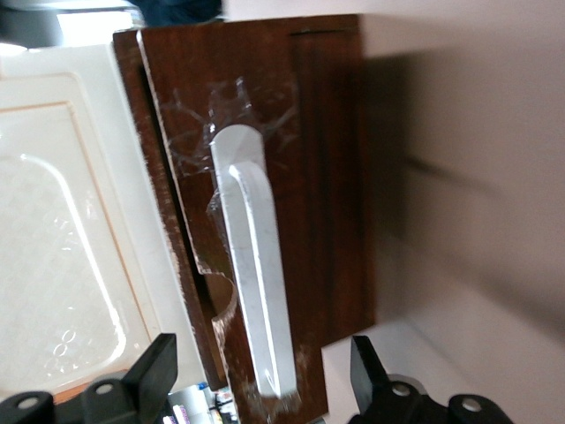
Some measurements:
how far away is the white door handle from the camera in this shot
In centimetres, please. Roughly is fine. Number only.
19
